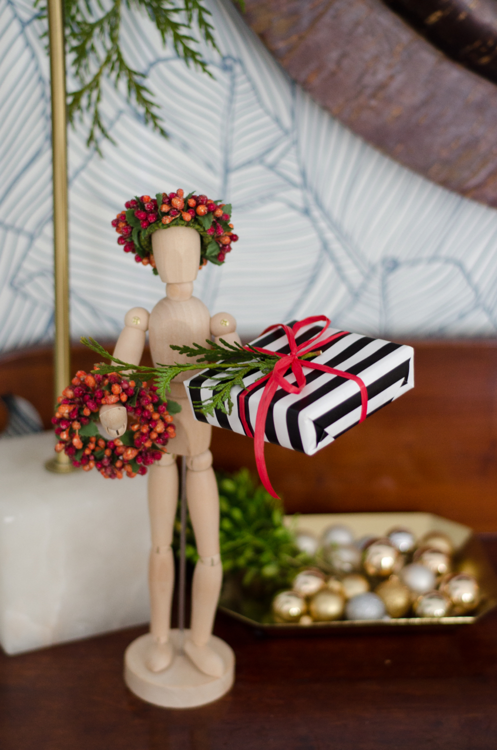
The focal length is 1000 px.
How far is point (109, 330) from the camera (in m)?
0.833
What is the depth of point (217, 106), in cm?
79.7
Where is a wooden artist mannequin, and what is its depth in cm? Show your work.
Position in the image: (186, 440)
Endpoints: (171, 230), (205, 673)
Size in the image = √((205 − 171)² + (673 − 230)²) = 444 px
Actual size ≈ 28.9 cm
Distance = focal length × actual size ÷ size in the image = 1000 × 28.9 ÷ 444 = 65.1 cm
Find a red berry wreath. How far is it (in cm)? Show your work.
Position in the image: (175, 216)
Endpoints: (112, 222), (232, 226)
Size in the image = √((232 − 112)² + (226 − 222)²) = 120 px
Actual size ≈ 7.4 cm
Distance = focal length × actual size ÷ size in the image = 1000 × 7.4 ÷ 120 = 61.7 cm
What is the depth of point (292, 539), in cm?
78.9
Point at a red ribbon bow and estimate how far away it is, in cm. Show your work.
Position in the image: (286, 385)
Endpoints: (259, 475), (325, 316)
Size in the image = √((325 − 259)² + (475 − 316)²) = 172 px
Actual size ≈ 10.2 cm
Distance = focal length × actual size ÷ size in the image = 1000 × 10.2 ÷ 172 = 59.3 cm
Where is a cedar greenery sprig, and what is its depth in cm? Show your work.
Position in the image: (205, 358)
Endpoints: (99, 367), (319, 353)
Size in the image = √((319 − 99)² + (367 − 353)²) = 220 px
Actual size ≈ 13.5 cm
Distance = focal length × actual size ÷ size in the image = 1000 × 13.5 ÷ 220 = 61.4 cm
